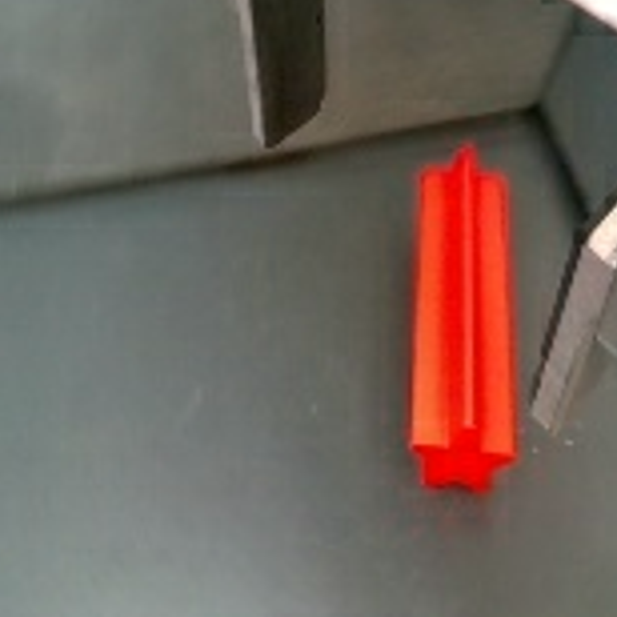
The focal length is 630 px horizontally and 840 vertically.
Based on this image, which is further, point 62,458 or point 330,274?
point 330,274

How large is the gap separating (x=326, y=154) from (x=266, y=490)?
133mm

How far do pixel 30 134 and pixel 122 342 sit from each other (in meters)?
0.085

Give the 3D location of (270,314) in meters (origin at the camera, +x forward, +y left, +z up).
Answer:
(0.257, 0.015, -0.002)

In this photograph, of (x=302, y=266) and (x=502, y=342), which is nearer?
(x=502, y=342)

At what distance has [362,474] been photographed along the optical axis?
220 millimetres

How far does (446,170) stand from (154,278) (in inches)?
4.95

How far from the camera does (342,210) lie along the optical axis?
0.283 metres

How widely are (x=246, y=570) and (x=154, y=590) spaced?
3.0cm

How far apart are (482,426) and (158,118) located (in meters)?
0.175

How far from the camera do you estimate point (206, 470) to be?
225 mm

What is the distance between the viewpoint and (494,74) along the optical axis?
295mm

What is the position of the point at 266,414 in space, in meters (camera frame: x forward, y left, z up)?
(0.234, 0.015, -0.030)

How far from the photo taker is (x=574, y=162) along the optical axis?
27.7 cm

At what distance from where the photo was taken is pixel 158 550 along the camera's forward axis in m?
0.211

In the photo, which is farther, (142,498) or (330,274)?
(330,274)

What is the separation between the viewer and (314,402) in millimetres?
236

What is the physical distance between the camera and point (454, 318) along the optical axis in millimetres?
221

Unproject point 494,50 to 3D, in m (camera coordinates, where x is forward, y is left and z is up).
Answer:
(0.294, -0.088, 0.091)

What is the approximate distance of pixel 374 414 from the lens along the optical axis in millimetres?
232

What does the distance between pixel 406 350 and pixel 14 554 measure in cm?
14.8

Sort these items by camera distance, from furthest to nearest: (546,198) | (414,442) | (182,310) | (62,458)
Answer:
(546,198)
(182,310)
(62,458)
(414,442)

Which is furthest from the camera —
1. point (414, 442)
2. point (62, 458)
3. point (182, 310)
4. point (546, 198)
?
point (546, 198)
